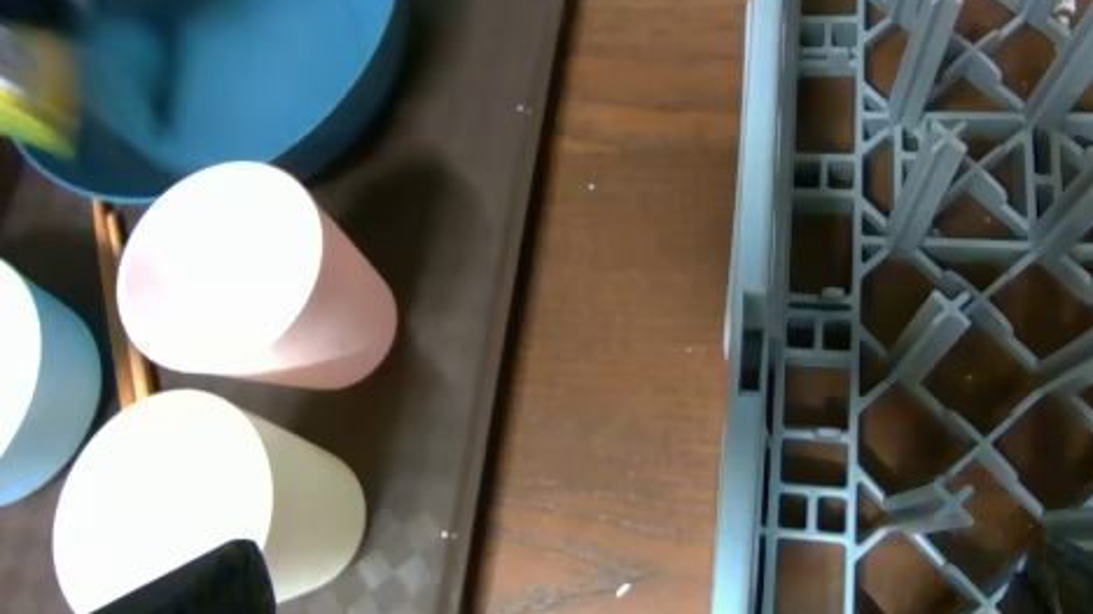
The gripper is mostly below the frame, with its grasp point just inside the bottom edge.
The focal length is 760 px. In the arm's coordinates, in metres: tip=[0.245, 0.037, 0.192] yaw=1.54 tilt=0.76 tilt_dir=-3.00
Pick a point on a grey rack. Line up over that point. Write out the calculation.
Grey rack: at (1056, 262)
Where the gripper would land: (719, 587)
Error right in the image ≈ 0.131 m
Error up in the image ≈ 0.117 m
Image right, in the arm's axes = (cos(yaw), sin(yaw)) = (cos(1.54), sin(1.54)) = (0.031, 1.000)
Image up, in the arm's axes = (-sin(yaw), cos(yaw)) = (-1.000, 0.031)
Move = error right × image right + error up × image up = 0.131 × (0.031, 1.000) + 0.117 × (-1.000, 0.031) = (-0.113, 0.135) m
Target = tip + move = (0.245, 0.037) + (-0.113, 0.135) = (0.132, 0.172) m
Length of the move = √((-0.113)² + 0.135²) = 0.176 m
Lined up before moving (within 0.02 m)? 0.176 ≥ 0.02, so no
